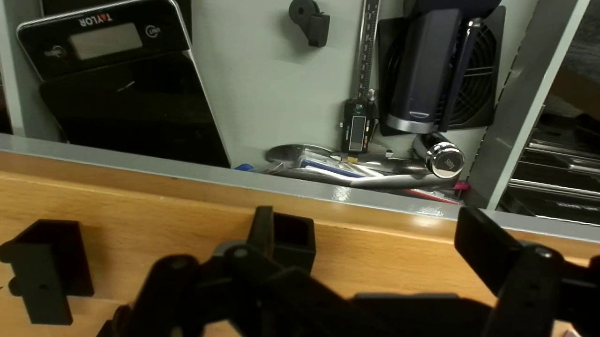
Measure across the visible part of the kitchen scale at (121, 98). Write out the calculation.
True size ~ 15.1 cm
Opposite edges: (55, 117), (197, 72)
Size in pixels = sqrt((197 - 55)**2 + (117 - 72)**2) = 149 px
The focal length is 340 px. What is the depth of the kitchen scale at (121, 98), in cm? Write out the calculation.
Distance = focal length * true size / size in pixels = 340 * 15.1 / 149 = 34.5 cm
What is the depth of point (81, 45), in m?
0.323
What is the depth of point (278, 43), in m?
0.368
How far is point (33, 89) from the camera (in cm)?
34.3
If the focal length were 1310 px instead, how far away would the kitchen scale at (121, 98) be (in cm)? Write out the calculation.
Distance = focal length * true size / size in pixels = 1310 * 15.1 / 149 = 132.8 cm
